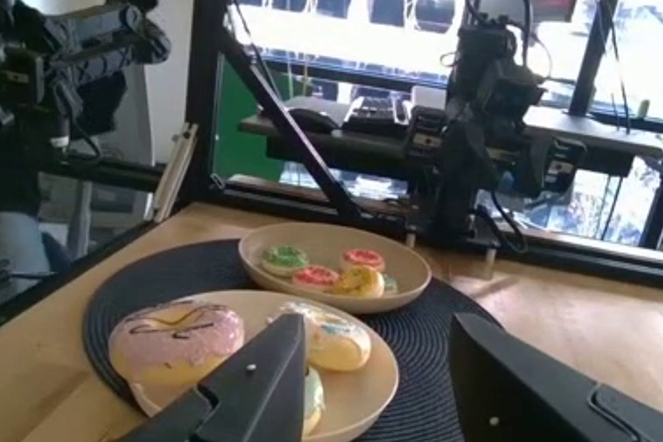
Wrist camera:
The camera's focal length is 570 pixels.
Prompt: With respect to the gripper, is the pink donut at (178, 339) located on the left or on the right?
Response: left

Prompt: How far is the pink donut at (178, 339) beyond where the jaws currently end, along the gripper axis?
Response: about 20.1 centimetres

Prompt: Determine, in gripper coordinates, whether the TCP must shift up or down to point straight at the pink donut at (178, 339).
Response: down

